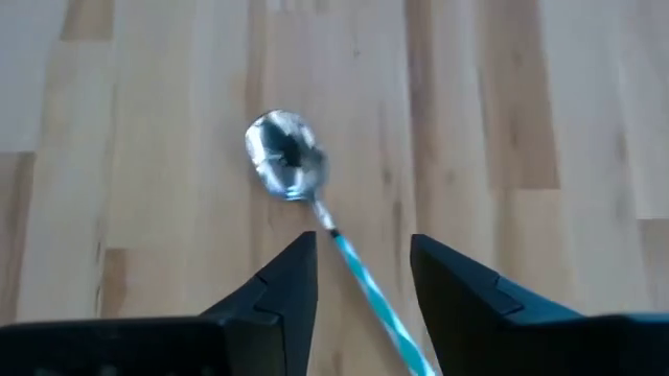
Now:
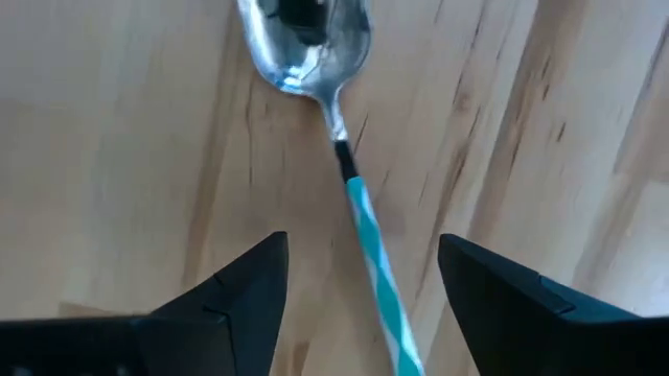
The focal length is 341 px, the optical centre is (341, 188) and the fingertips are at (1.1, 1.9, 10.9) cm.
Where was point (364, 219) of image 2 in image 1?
[350, 258]
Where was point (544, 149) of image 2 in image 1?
[445, 189]
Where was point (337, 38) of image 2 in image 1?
[309, 165]
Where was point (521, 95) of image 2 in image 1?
[419, 165]
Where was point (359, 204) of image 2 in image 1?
[345, 250]
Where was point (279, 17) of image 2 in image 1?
[277, 163]
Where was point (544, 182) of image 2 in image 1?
[452, 208]
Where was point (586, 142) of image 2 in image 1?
[468, 178]
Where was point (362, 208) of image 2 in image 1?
[347, 252]
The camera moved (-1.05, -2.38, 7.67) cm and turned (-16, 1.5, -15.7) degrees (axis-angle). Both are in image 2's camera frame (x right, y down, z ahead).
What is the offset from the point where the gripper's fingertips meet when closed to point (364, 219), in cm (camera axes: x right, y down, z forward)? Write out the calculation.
In image 1: (350, 258)
Lens distortion: small
Corrected for the turn = (350, 258) rotated by (16, -1.5, 15.7) degrees = (335, 162)
Shift in y = 162 − 219 = -57 px
Pixels from centre = 162 − 188 = -26 px
Depth = (focal length × move down − pixels from centre × move ahead) / shift = (341 × (-2.38) − (-26) × 7.67) / (-57) = (-811.58 − (-199.42)) / (-57) = -612.16 / (-57) = 10.7 cm
Right of the camera = (x − centre x) × depth / focal length = (364 − 341) × 10.7 / 341 = 0.7 cm
Down from the camera = (y − centre y) × depth / focal length = (219 − 188) × 10.7 / 341 = 1.0 cm
Offset = (right, down, depth) − fingertips = (0.7, 1.0, 10.7) − (1.1, 1.9, 10.9) = (-0.4, -0.9, -0.2) cm
If I closed now, would that point be between the fingertips? yes
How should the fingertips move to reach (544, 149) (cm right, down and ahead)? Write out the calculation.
In image 1: (445, 189)
Lens distortion: small
Corrected for the turn = (445, 189) rotated by (16, -1.5, 15.7) degrees = (447, 121)
Shift in x = 447 − 544 = -97 px
Pixels from centre = 447 − 341 = 106 px
Depth = (focal length × move right − pixels from centre × move ahead) / shift = (341 × (-1.05) − 106 × 7.67) / (-97) = (-358.05 − 813.02) / (-97) = -1171.07 / (-97) = 12.1 cm
Right of the camera = (x − centre x) × depth / focal length = (544 − 341) × 12.1 / 341 = 7.2 cm
Down from the camera = (y − centre y) × depth / focal length = (149 − 188) × 12.1 / 341 = -1.4 cm
Offset = (right, down, depth) − fingertips = (7.2, -1.4, 12.1) − (1.1, 1.9, 10.9) = (6.1, -3.3, 1.2) cm
If I closed now, would that point be between the fingertips? no
